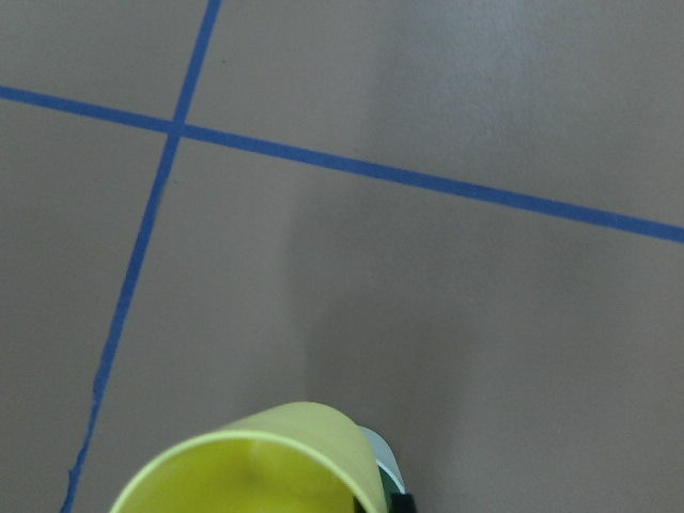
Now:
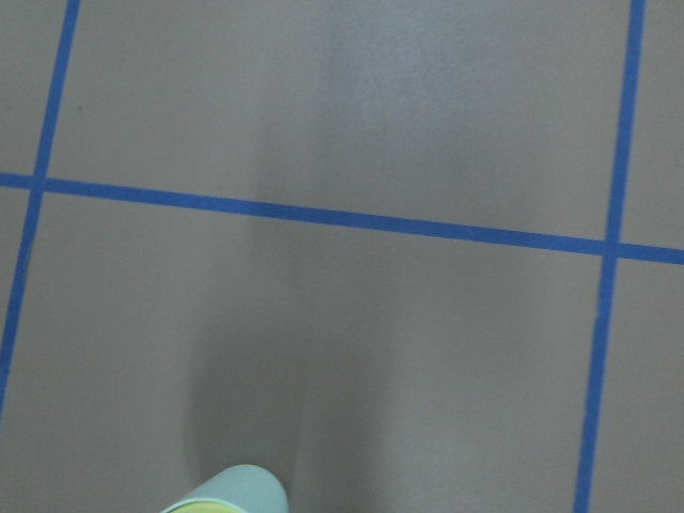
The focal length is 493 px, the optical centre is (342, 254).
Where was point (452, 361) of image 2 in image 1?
[573, 348]
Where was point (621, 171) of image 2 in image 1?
out of view
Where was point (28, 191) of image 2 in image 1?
[165, 135]
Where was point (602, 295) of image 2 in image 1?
out of view
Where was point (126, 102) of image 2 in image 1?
[269, 58]
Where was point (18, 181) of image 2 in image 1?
[158, 124]
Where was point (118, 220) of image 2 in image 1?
[249, 171]
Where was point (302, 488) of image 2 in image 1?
[405, 457]
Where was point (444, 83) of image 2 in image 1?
[592, 65]
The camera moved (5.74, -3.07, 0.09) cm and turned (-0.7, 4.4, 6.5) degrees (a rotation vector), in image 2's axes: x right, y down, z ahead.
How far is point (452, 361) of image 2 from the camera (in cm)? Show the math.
In image 1: (573, 348)
Lens distortion: small
Corrected for the turn = (573, 348) rotated by (0.7, -4.4, -6.5) degrees = (536, 315)
Shift in x = 536 − 452 = 84 px
Pixels from centre = 536 − 342 = 194 px
Depth = (focal length × move right − pixels from centre × move ahead) / shift = (493 × 5.74 − 194 × 0.09) / 84 = (2829.82 − 17.46) / 84 = 2812.36 / 84 = 33.5 cm
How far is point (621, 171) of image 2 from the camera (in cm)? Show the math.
In image 1: out of view, so can't triangulate
Estimated depth ≈ 33.3 cm
